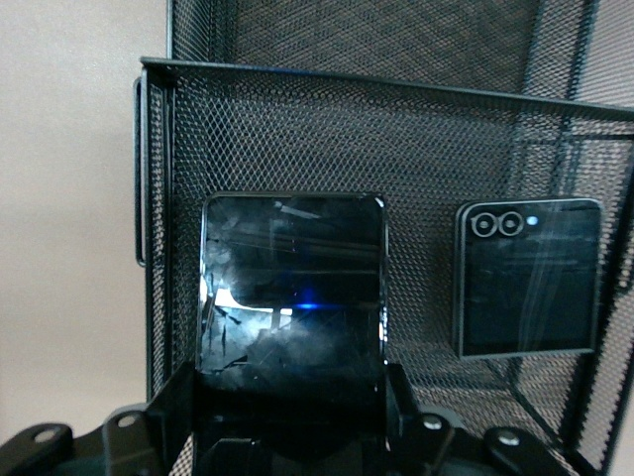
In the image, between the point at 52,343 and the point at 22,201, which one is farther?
the point at 52,343

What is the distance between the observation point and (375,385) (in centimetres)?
14.5

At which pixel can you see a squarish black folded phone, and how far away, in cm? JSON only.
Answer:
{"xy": [528, 278], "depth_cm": 19.3}

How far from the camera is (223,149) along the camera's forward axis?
214 millimetres

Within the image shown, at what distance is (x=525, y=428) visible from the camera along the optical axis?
252 millimetres

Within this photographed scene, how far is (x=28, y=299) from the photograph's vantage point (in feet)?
1.07

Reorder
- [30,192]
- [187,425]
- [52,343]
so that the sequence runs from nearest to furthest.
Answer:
1. [187,425]
2. [30,192]
3. [52,343]

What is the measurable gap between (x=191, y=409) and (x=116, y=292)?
0.23m

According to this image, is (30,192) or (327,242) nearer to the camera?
(327,242)

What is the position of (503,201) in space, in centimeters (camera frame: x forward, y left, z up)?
(18.9, -9.1, 1.9)

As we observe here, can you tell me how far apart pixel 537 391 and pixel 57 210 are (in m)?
0.39

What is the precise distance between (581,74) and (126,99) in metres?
0.33

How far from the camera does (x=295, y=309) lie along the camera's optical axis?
0.493 ft

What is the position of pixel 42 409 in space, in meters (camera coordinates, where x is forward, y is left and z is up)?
(0.346, 0.252, -0.154)

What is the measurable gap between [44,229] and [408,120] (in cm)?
31.3

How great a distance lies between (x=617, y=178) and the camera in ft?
0.68

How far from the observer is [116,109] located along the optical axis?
0.982 ft

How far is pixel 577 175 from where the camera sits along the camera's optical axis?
0.23m
